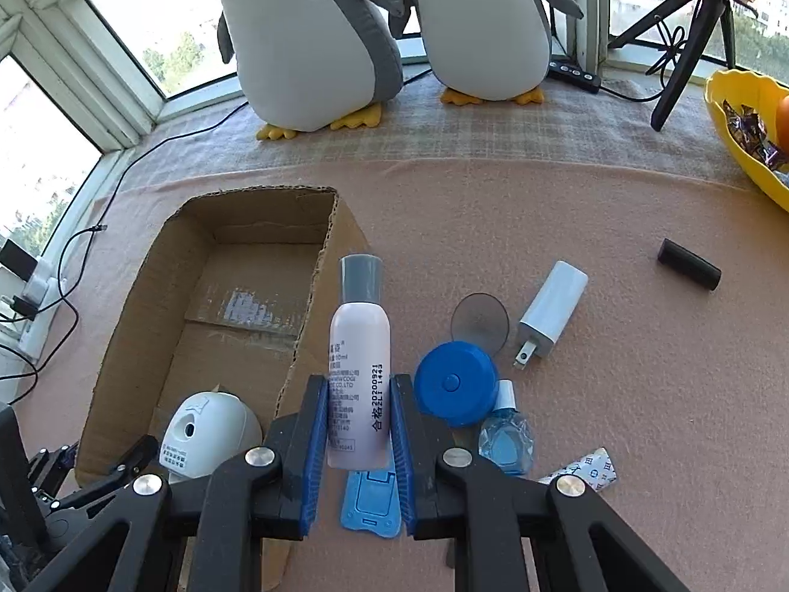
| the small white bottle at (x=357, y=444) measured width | 1.8 cm |
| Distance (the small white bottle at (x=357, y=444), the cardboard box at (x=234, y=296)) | 22.1 cm |
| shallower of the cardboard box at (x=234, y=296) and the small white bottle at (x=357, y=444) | the small white bottle |
